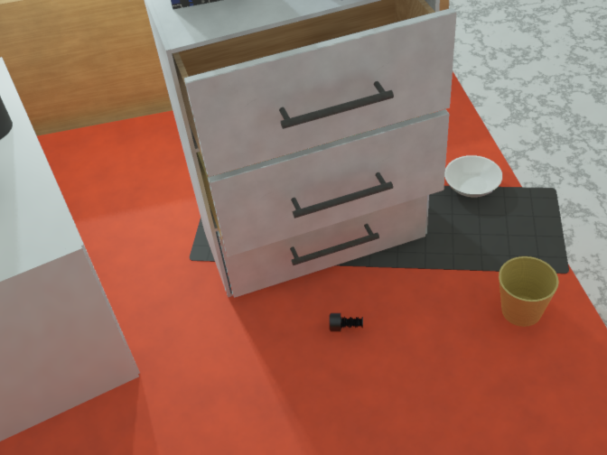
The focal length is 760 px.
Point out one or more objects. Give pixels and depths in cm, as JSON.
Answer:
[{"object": "cup", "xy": [527, 286], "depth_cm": 124.9}, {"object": "bolt", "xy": [340, 321], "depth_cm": 123.4}, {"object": "bowl", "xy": [473, 175], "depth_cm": 146.8}]

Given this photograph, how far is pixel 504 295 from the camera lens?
118.8 cm

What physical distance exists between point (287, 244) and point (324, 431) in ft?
1.017

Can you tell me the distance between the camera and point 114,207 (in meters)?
1.498

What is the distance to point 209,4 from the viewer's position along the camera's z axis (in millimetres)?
1021

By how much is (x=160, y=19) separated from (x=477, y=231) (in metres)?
0.688

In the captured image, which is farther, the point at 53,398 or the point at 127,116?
the point at 127,116

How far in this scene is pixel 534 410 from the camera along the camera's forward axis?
1122 millimetres

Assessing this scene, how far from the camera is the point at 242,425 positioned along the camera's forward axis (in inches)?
45.12

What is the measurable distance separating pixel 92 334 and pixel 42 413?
169mm

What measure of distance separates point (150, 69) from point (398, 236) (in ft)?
2.258

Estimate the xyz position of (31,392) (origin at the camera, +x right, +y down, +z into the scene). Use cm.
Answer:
(-40.3, 24.4, 112.5)

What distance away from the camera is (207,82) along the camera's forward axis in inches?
36.36

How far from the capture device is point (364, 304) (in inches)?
50.52

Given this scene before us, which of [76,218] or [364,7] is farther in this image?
[76,218]

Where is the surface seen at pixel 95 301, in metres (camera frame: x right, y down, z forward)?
(-0.293, 0.104, 1.068)

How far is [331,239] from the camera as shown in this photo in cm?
128.5

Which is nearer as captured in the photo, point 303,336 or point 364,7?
point 364,7
